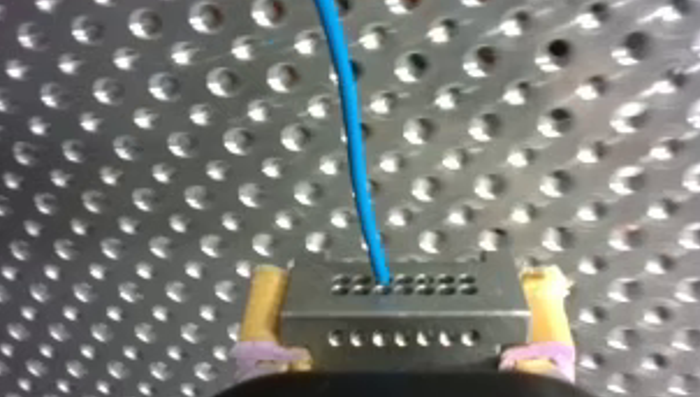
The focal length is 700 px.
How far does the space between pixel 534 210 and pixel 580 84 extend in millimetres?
42

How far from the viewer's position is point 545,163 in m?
0.198

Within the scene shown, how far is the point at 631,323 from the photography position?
0.221 m

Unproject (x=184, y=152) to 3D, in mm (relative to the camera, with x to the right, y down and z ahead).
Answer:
(-55, -15, 235)

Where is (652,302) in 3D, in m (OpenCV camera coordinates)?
(0.095, 0.033, 0.215)

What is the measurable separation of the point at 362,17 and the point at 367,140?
3.9 cm

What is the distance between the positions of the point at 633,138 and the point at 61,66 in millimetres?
175

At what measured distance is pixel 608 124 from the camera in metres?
0.187

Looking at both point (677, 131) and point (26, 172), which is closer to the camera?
point (677, 131)

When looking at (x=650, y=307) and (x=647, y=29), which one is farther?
(x=650, y=307)

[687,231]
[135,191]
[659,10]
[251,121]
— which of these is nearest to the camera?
[659,10]

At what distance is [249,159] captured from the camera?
0.753ft

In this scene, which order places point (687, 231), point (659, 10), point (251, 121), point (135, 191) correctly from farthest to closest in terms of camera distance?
point (135, 191) → point (251, 121) → point (687, 231) → point (659, 10)

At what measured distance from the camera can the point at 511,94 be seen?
19.1 centimetres

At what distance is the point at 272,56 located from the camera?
204 millimetres

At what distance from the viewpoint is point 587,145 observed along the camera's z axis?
0.193m

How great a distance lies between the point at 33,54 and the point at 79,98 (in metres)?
0.018

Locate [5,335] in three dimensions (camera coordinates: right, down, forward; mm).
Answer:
(-143, 57, 304)

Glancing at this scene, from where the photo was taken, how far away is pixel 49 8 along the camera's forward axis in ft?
0.704

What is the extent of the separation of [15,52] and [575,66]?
17.1cm

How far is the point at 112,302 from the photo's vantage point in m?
0.278

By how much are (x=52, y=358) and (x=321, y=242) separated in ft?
0.464

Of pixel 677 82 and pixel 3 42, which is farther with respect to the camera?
pixel 3 42
